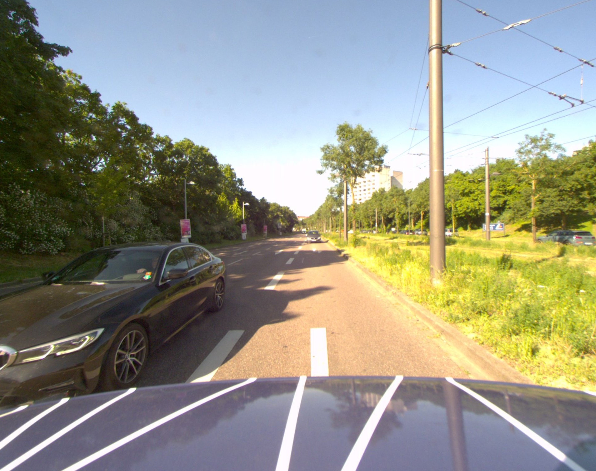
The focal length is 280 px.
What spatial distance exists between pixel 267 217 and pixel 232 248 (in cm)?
4396

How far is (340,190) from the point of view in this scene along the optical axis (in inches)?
1203

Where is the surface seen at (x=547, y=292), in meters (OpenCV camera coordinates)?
(5.07, 1.15, 5.69)

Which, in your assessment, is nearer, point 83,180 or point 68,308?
point 68,308

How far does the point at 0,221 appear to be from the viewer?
13.8 meters

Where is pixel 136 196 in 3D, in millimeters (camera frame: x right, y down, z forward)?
(-13100, -3198, 23359)

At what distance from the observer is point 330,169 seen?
20503 millimetres

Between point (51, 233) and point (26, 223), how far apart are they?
1209 millimetres

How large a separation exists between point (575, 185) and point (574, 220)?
770cm

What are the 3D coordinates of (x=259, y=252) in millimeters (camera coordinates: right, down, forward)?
(-3062, 1378, 22688)

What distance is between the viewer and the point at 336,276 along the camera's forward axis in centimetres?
1029

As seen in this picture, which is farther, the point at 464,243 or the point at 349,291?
the point at 464,243

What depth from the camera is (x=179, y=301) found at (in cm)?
411

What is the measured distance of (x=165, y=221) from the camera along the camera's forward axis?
94.6 ft

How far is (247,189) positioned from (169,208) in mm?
33300

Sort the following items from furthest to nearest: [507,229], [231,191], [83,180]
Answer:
1. [231,191]
2. [507,229]
3. [83,180]

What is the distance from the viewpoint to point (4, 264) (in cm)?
1303

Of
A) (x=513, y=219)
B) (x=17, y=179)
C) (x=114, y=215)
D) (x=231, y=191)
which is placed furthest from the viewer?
(x=231, y=191)

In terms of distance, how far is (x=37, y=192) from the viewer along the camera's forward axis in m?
19.1

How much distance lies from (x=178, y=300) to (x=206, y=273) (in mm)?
1334

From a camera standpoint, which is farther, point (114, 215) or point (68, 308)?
point (114, 215)

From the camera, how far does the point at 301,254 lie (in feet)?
64.8

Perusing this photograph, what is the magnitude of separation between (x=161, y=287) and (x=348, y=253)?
14.5 metres
